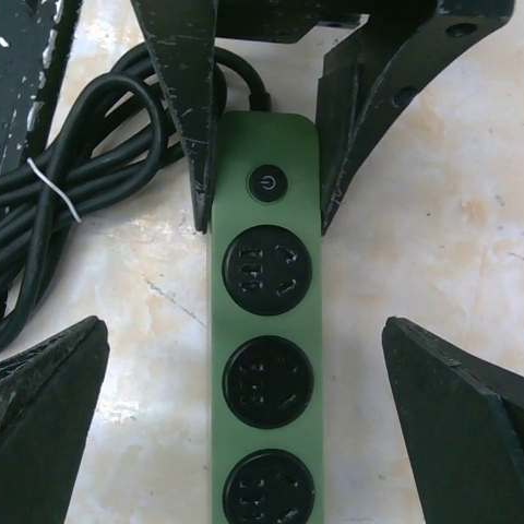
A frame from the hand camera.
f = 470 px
Q: Looking at the image, how far left or right of the fingertips is the green power strip at (265, 221) (centimeters)?
A: 0.6 right
Q: Tool tip moves 2.7cm along its heading. Still short of the green power strip at (265, 221) afterwards? Answer yes or no.
A: Yes
